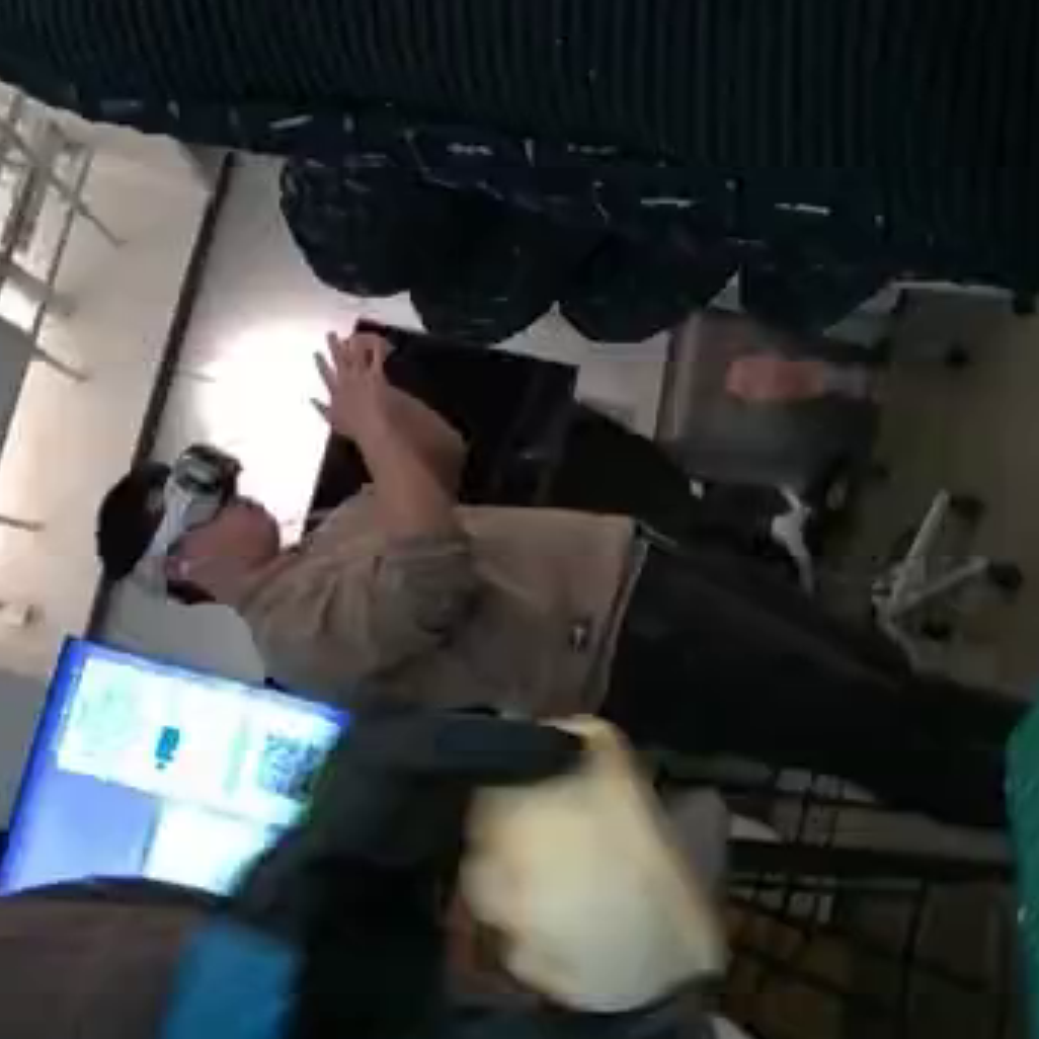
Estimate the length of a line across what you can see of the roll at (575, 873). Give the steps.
Physical size ≈ 5.2 cm
Edges: (527, 788), (648, 1003)
Apparent size = √((648 − 527)² + (1003 − 788)²) = 247 px
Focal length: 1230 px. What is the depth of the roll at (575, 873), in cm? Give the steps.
Distance from the camera = focal length × physical size ÷ apparent size = 1230 × 5.2 ÷ 247 = 25.9 cm
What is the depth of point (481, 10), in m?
0.07
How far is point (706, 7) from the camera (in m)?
0.07
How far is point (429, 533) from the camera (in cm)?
128.3
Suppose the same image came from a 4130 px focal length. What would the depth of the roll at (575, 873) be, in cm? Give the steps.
Distance from the camera = focal length × physical size ÷ apparent size = 4130 × 5.2 ÷ 247 = 86.9 cm
